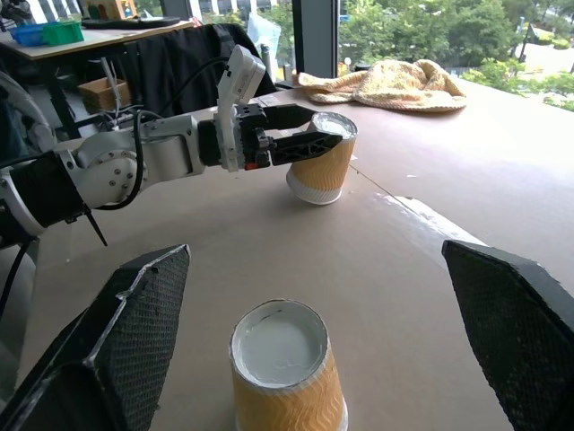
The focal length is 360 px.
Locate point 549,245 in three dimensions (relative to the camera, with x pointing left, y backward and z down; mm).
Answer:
(-252, -327, 25)

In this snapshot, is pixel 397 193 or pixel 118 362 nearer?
pixel 118 362

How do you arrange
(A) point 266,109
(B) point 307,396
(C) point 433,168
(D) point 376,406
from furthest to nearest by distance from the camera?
(C) point 433,168, (A) point 266,109, (D) point 376,406, (B) point 307,396

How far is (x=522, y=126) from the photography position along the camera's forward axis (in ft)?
1.722

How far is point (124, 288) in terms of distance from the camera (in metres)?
0.070

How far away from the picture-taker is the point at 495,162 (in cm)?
45.1

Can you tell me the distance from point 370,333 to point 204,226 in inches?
8.48

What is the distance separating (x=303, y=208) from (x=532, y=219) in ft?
0.788

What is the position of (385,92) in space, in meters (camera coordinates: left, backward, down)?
(-0.190, -0.649, -0.236)

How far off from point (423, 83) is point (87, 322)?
0.743m

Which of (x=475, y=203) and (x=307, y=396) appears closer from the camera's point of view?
(x=307, y=396)

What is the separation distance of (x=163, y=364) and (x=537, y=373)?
0.078m

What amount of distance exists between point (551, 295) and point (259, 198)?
0.376 metres

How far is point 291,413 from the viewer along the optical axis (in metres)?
0.173

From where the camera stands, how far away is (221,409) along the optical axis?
0.780 ft

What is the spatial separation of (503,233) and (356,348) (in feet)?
0.664

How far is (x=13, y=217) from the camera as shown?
285mm

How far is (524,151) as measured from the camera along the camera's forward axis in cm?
46.5

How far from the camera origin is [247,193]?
44.3cm

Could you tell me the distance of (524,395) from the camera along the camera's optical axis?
7.0 centimetres

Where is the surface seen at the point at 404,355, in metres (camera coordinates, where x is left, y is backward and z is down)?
(-0.088, -0.255, 0.100)

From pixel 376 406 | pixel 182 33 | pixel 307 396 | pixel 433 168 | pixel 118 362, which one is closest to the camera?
pixel 118 362

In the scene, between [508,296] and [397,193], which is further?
[397,193]
